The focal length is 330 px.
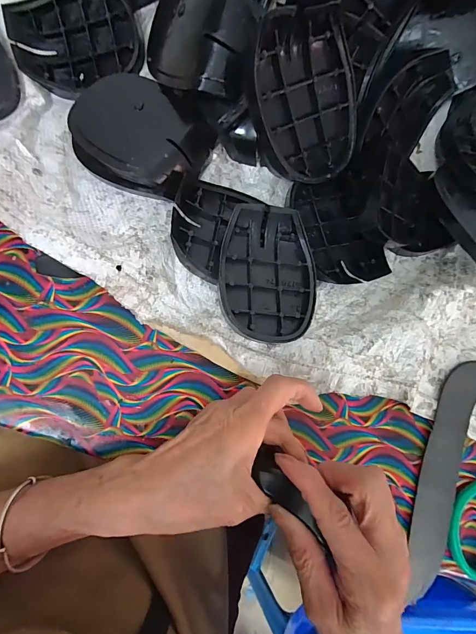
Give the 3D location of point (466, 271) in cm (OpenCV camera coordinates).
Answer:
(24.5, -4.9, 36.6)

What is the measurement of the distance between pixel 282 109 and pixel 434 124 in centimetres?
22.2

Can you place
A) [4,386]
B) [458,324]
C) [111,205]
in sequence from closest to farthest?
[4,386] < [111,205] < [458,324]

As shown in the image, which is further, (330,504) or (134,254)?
(134,254)

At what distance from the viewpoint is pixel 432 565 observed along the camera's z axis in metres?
0.319

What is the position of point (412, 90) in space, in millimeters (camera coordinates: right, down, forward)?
(171, -223, 332)

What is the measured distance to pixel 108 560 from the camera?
30.9 centimetres

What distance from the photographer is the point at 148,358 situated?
30.4 cm

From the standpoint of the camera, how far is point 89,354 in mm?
297

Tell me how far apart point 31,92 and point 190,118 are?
6.54 inches

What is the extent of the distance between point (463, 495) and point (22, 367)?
0.432 m

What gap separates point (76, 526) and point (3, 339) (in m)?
0.176

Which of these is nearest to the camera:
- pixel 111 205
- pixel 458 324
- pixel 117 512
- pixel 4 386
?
pixel 117 512

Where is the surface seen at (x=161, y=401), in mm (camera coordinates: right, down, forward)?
(-71, 77, 301)

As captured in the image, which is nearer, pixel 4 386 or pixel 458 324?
pixel 4 386

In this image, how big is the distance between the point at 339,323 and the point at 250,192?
0.162 metres

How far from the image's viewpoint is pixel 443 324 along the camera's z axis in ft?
1.177

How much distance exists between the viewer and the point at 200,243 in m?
0.318

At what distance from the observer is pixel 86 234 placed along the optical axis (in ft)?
0.974

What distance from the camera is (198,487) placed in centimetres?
19.9

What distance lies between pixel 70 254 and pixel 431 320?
0.353 meters

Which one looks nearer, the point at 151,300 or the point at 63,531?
the point at 63,531

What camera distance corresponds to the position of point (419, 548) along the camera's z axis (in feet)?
1.071
